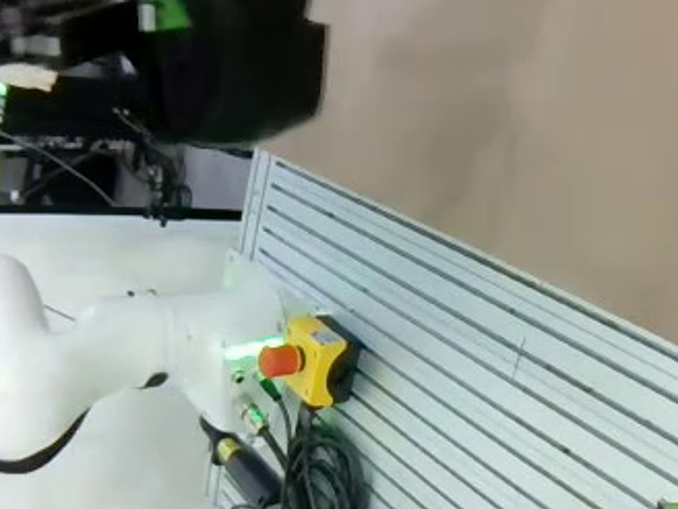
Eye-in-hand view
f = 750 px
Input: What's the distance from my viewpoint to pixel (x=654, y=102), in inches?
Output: About 15.5 inches.
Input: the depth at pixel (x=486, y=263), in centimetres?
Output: About 68.5 centimetres.
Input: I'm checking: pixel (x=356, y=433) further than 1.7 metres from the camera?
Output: No.
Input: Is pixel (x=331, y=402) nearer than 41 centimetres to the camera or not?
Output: No.
